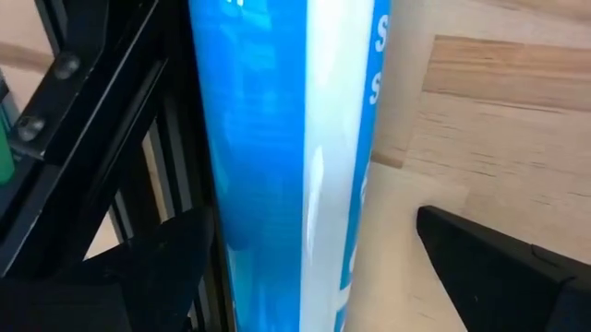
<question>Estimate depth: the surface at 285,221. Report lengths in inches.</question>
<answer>3.1 inches</answer>
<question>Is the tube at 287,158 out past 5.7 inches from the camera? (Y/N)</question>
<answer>N</answer>
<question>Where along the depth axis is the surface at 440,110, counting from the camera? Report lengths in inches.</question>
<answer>3.2 inches</answer>
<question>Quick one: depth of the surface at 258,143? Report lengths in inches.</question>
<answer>2.8 inches</answer>
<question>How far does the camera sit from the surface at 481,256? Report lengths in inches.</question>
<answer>3.0 inches</answer>
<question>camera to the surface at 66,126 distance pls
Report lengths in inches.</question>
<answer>3.0 inches</answer>
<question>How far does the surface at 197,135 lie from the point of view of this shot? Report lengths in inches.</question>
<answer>4.4 inches</answer>
